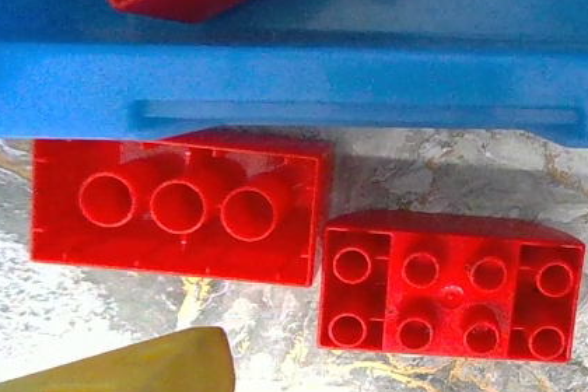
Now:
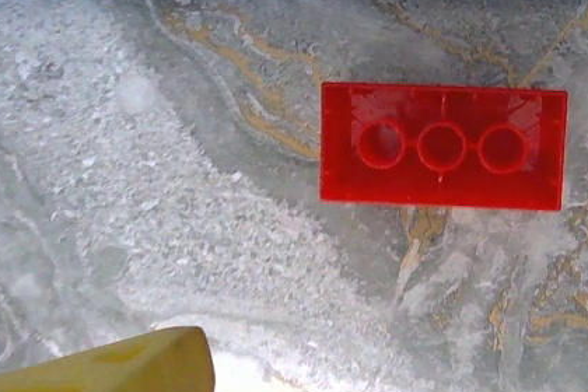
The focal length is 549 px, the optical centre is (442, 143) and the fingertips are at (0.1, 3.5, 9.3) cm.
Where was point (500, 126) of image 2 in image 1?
[245, 188]
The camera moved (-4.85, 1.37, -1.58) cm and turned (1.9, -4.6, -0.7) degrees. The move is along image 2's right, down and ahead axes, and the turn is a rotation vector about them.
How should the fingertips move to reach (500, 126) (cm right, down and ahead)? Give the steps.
Same point in image 1: (245, 188)
Lens distortion: small
Corrected for the turn = (245, 188) rotated by (-1.9, 4.6, 0.7) degrees = (292, 203)
Shift in x = 292 - 500 = -208 px
Pixels from centre = 292 - 442 = -150 px
Depth = (focal length × move right - pixels from centre × move ahead) / shift = (549 × (-4.85) - (-150) × (-1.58)) / (-208) = (-2662.65 - 237) / (-208) = -2899.65 / (-208) = 13.9 cm
Right of the camera = (x - centre x) × depth / focal length = (500 - 442) × 13.9 / 549 = 1.5 cm
Down from the camera = (y - centre y) × depth / focal length = (126 - 143) × 13.9 / 549 = -0.4 cm
From the fingertips = (right, down, depth) - fingertips = (1.5, -0.4, 13.9) - (0.1, 3.5, 9.3) = (1.4, -3.9, 4.6) cm
Between the fingers? no
